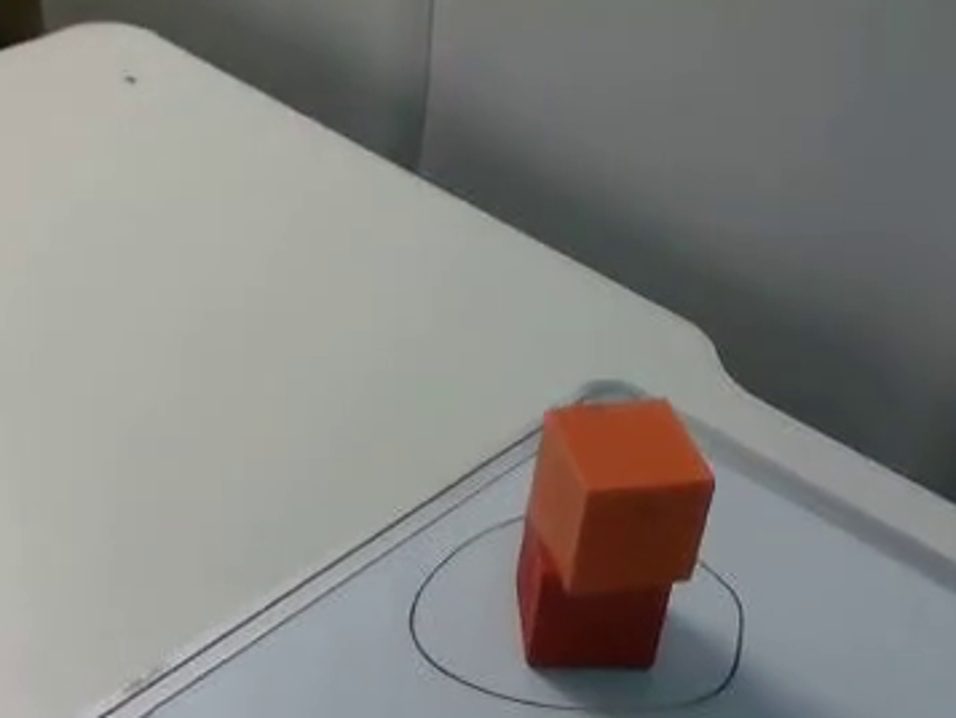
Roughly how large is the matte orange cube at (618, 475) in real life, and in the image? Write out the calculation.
Real size ≈ 6.9 cm
Endpoints: (613, 402), (627, 586)
Size in the image = √((627 - 613)² + (586 - 402)²) = 185 px
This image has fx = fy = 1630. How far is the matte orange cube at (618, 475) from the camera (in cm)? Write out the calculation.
Distance from the camera = focal length × real size / size in the image = 1630 × 6.9 / 185 = 60.8 cm
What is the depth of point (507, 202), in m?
0.988
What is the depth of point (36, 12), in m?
1.939
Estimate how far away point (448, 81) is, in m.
0.977
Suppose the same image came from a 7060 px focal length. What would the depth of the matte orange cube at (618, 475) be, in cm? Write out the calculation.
Distance from the camera = focal length × real size / size in the image = 7060 × 6.9 / 185 = 263.3 cm
